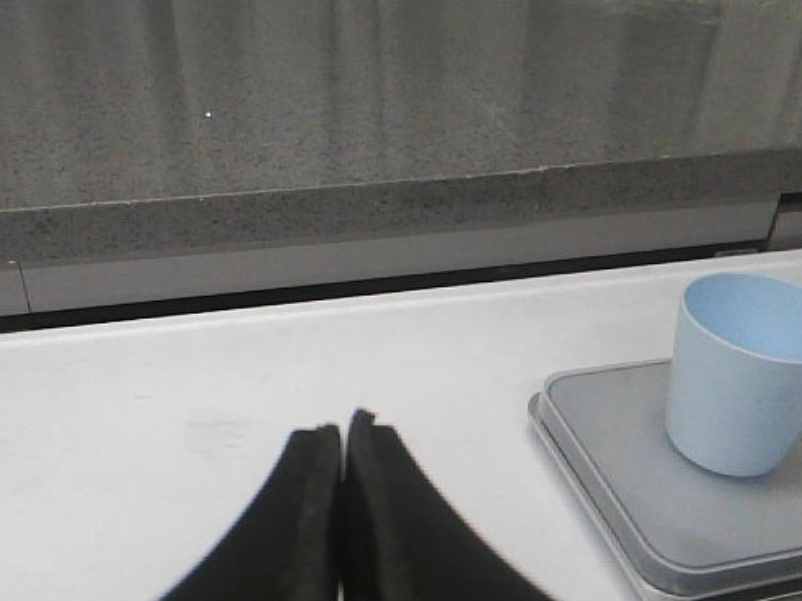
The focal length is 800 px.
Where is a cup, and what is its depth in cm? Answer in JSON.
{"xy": [758, 370], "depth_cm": 35.9}
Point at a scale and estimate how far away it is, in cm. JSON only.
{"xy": [746, 567], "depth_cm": 36.6}
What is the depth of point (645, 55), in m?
0.817
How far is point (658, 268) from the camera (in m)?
0.654
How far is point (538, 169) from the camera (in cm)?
58.5
